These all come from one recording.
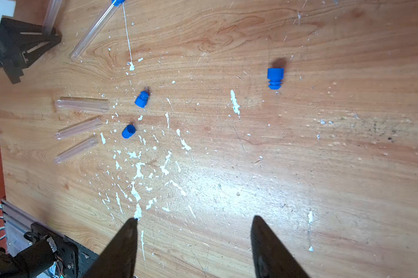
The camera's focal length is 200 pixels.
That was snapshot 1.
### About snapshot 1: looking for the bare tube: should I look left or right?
left

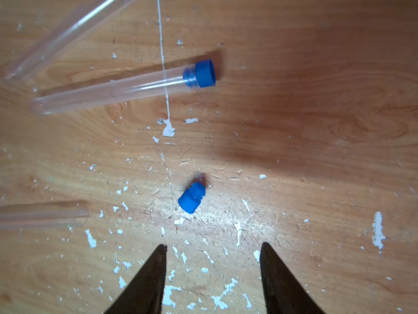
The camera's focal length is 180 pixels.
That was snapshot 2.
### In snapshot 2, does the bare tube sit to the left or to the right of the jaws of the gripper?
left

